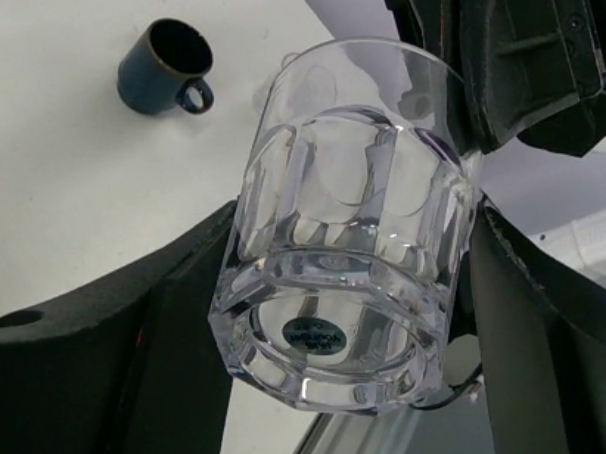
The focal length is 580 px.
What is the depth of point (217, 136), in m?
0.601
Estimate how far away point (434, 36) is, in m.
0.161
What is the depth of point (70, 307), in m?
0.080
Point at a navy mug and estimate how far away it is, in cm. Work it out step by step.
Pixel: (162, 70)
Edge pixels: (120, 67), (211, 67)
Apparent size = 211 - 120 = 91 px
True size: about 8.1 cm
Distance from the camera = focal length * true size / apparent size = 580 * 8.1 / 91 = 51.6 cm
